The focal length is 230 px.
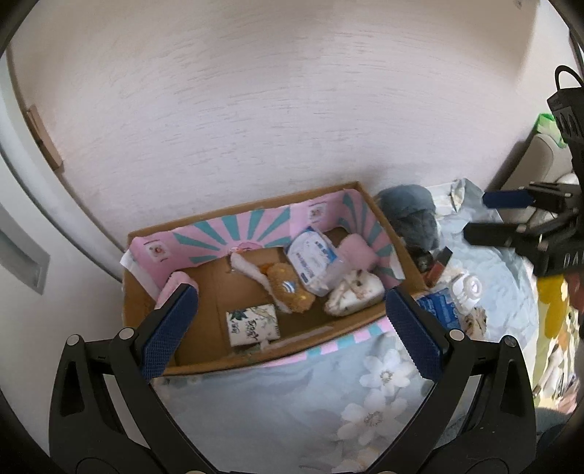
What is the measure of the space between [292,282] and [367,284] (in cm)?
9.4

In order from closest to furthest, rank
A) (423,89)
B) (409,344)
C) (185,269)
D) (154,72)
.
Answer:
(409,344) → (154,72) → (423,89) → (185,269)

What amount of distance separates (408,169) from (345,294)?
0.220 meters

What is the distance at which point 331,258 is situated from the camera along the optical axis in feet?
0.885

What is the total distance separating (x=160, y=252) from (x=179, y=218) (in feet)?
0.195

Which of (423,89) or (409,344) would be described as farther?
(423,89)

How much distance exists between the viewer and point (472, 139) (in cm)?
27.8

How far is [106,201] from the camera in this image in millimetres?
199

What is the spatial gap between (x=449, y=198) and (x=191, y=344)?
52.8 cm

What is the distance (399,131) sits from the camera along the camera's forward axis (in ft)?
0.806

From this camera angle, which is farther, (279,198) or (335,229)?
(335,229)

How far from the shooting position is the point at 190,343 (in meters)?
0.271

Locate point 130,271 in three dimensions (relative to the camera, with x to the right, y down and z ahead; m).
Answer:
(-0.203, 0.044, 0.227)

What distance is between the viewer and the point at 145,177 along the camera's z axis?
0.203 metres

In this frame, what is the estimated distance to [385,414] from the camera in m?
0.214

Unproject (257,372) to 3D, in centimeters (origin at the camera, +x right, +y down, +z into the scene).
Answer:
(-4.5, 17.7, 25.3)

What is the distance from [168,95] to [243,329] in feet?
0.899

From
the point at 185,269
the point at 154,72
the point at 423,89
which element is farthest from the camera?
the point at 185,269

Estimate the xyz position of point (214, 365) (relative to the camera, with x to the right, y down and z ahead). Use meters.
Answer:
(-0.067, 0.113, 0.165)

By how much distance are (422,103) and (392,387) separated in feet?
1.248

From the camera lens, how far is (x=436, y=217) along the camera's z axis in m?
0.365

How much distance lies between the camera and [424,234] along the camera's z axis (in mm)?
301

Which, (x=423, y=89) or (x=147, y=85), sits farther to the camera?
(x=423, y=89)
